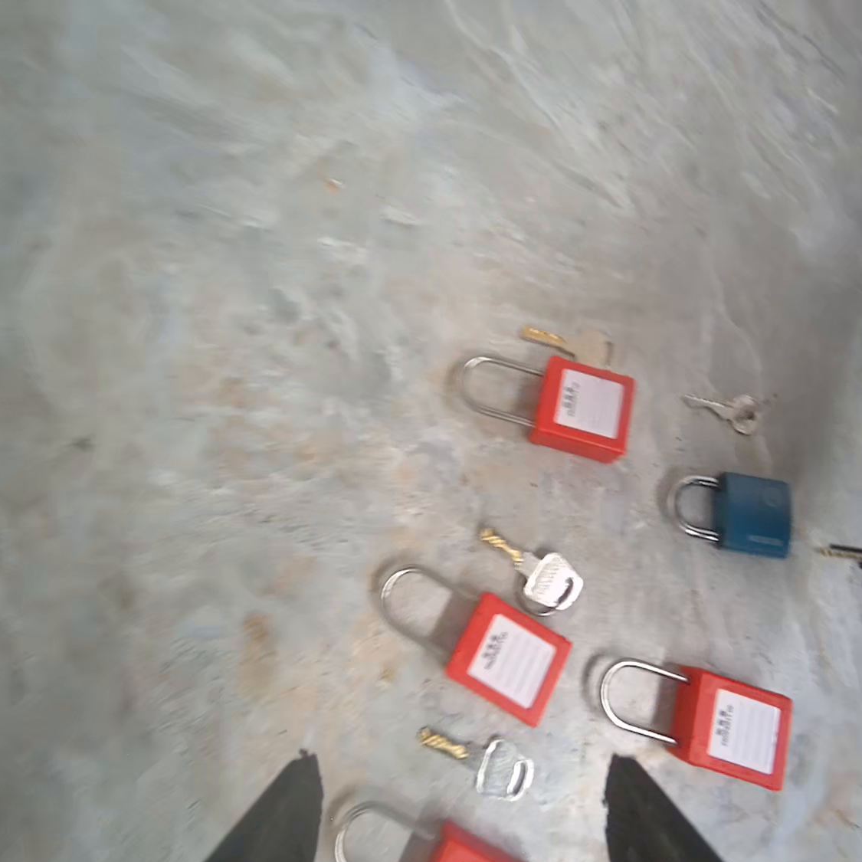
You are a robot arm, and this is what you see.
### Based on the photo, which is closer to the gripper's fingertips: the red padlock located at column 506, row 659 or the key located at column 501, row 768?
[A] the key
[B] the red padlock
[B]

### The red padlock located at column 506, row 659 won't move. To reach it, does the blue padlock located at column 752, row 503 go up or down in the image?
[A] down
[B] up
[A]

### Which way must the blue padlock located at column 752, row 503 move to reach the red padlock located at column 506, row 659, left or right?
[A] right
[B] left
[B]

